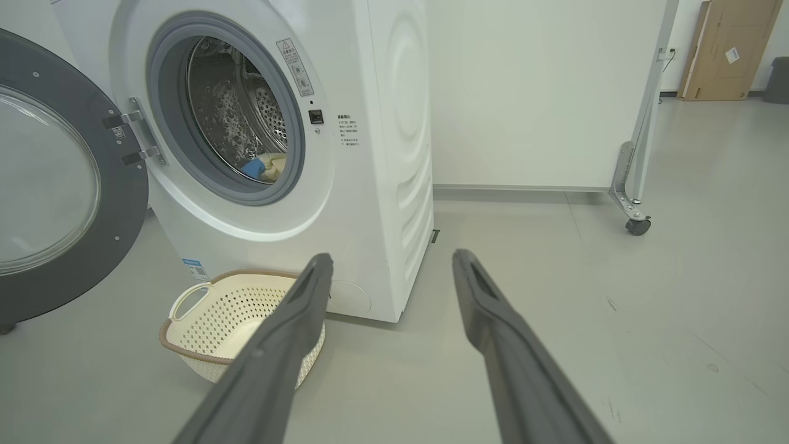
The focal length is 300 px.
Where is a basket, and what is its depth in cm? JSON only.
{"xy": [206, 335], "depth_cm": 66.4}
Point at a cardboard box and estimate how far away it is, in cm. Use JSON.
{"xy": [707, 85], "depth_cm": 215.9}
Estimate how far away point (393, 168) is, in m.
0.566
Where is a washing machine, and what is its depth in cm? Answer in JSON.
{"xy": [239, 115], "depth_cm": 76.4}
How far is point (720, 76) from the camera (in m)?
2.110
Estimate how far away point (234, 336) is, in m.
0.713
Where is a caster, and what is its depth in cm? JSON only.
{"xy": [637, 227], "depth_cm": 89.3}
